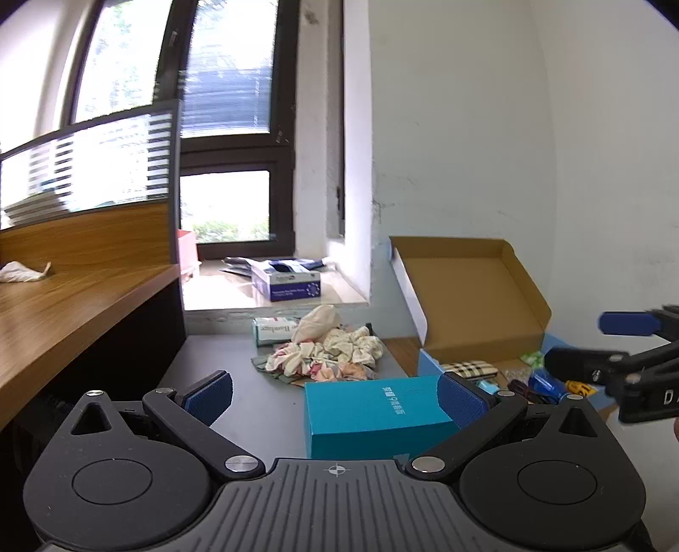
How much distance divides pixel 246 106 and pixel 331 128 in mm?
480

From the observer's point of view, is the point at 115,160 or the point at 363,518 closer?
the point at 363,518

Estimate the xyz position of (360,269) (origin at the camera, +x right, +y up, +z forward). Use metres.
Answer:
(0.063, 0.068, 0.802)

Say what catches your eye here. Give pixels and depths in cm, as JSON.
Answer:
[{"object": "teal rectangular cardboard box", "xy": [374, 414], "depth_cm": 26.6}]

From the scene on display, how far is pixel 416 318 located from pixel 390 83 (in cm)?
53.4

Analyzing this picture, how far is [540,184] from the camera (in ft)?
2.38

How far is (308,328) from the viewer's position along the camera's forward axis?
54.5cm

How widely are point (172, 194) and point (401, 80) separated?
0.57 meters

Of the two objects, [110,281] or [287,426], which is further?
[110,281]

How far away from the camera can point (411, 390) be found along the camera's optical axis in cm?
30.8

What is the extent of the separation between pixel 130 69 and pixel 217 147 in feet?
2.69

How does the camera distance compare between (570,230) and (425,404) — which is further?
(570,230)

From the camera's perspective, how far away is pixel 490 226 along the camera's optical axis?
28.88 inches

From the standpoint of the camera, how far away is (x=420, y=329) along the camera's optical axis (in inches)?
22.02

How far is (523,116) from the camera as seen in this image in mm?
666

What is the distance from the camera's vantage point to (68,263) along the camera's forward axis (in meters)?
0.54

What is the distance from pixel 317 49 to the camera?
1244 millimetres

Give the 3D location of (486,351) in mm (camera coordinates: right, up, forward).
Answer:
(299, -110, 579)
